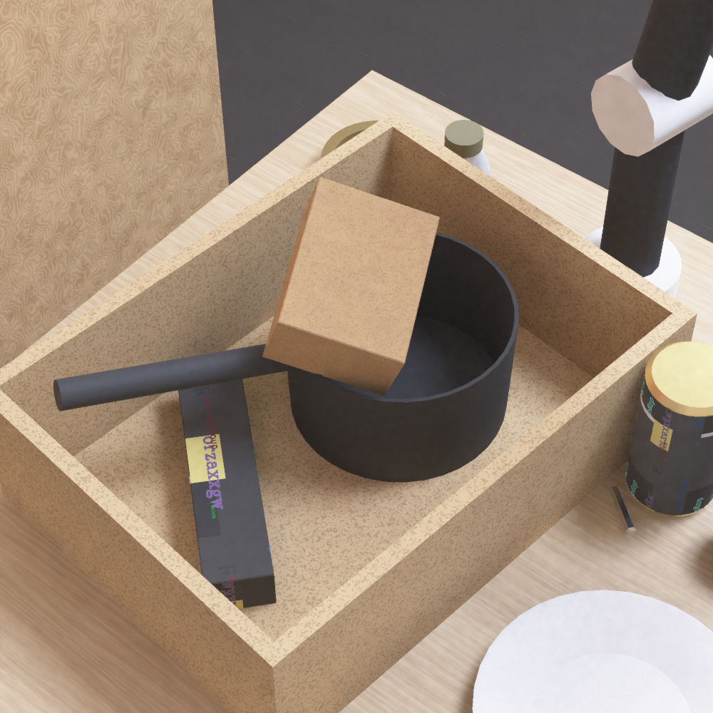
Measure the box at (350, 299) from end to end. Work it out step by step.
Physical size: about 13.1 cm
Edge pixels: (328, 377), (380, 197)
Apparent size = sqrt((380 - 328)^2 + (377 - 197)^2) = 187 px
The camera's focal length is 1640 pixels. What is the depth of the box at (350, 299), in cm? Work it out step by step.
Distance from the camera = focal length * physical size / apparent size = 1640 * 13.1 / 187 = 114.9 cm
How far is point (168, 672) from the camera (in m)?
1.094
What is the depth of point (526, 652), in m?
1.088
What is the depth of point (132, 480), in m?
1.195
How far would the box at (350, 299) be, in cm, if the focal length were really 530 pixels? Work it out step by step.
Distance from the camera = focal length * physical size / apparent size = 530 * 13.1 / 187 = 37.1 cm
